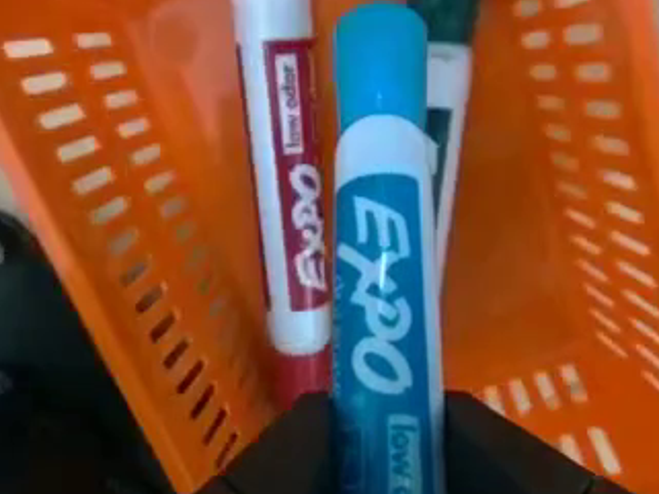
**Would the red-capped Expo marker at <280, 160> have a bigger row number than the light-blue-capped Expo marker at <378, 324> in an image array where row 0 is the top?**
No

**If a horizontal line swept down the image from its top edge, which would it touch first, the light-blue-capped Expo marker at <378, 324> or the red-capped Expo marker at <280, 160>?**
The red-capped Expo marker

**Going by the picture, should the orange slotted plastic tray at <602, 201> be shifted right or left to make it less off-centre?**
Left

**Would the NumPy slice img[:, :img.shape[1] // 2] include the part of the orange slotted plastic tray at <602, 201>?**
No

